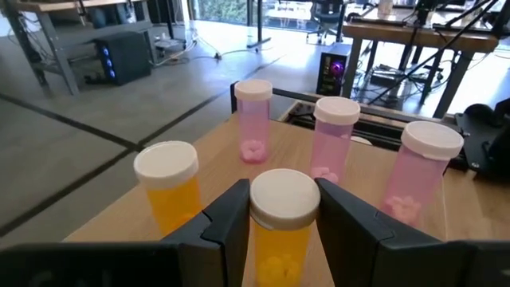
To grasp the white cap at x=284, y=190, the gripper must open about 2.4 centimeters.
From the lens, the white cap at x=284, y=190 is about 9.3 centimeters away.
